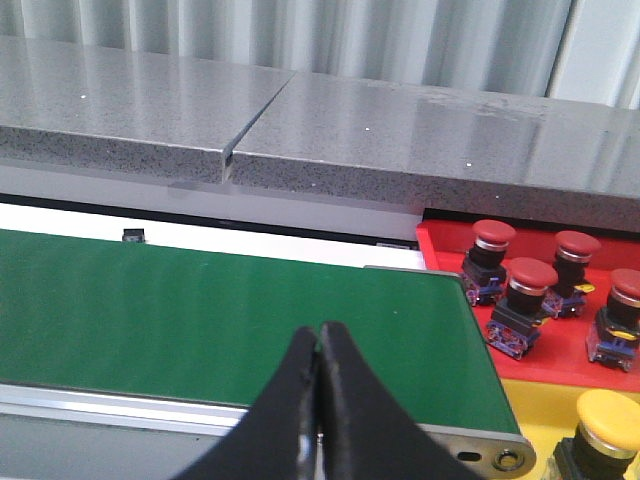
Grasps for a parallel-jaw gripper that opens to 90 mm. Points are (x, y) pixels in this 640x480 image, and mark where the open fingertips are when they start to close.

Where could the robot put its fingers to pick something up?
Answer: [[483, 293], [564, 313]]

